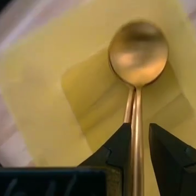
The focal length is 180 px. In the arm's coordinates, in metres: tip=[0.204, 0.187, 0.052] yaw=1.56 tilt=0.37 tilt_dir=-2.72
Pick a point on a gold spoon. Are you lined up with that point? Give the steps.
Gold spoon: pixel (137, 54)
Going straight down, the gripper lands at: (144, 118)
Error right in the image: about -0.005 m
Error up in the image: about 0.054 m
Image right, in the arm's axes = (cos(yaw), sin(yaw)) = (cos(1.56), sin(1.56)) = (0.011, 1.000)
Image up, in the arm's axes = (-sin(yaw), cos(yaw)) = (-1.000, 0.011)
Move = error right * image right + error up * image up = -0.005 * (0.011, 1.000) + 0.054 * (-1.000, 0.011) = (-0.054, -0.004) m
Target = tip + move = (0.204, 0.187) + (-0.054, -0.004) = (0.150, 0.183) m
Distance to move = sqrt((-0.054)^2 + (-0.004)^2) = 0.054 m
Lined up (within 0.02 m)? 0.054 >= 0.02, so no
